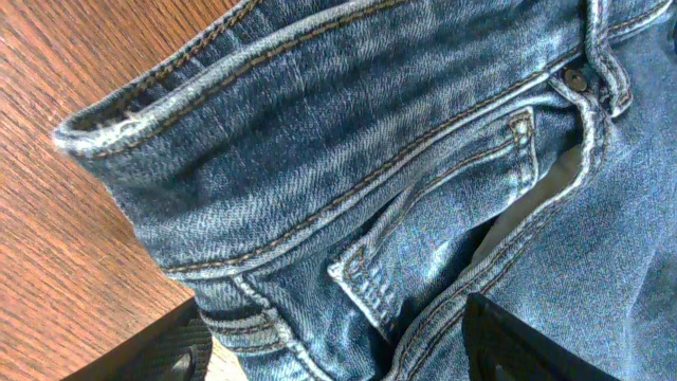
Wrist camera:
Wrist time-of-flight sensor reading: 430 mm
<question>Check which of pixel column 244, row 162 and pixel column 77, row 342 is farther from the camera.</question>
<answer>pixel column 77, row 342</answer>
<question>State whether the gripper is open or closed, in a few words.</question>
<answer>The gripper is open.</answer>
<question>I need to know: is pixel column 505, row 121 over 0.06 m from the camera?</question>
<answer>Yes.</answer>
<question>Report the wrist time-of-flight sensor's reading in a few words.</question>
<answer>430 mm</answer>
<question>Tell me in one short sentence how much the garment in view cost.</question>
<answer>I can't tell what the garment cost from a photo.</answer>
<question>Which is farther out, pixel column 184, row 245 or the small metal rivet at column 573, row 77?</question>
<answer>small metal rivet at column 573, row 77</answer>
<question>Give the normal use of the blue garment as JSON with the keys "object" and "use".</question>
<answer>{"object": "blue denim garment", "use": "being worn as clothing"}</answer>
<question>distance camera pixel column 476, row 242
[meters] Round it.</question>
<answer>0.12</answer>
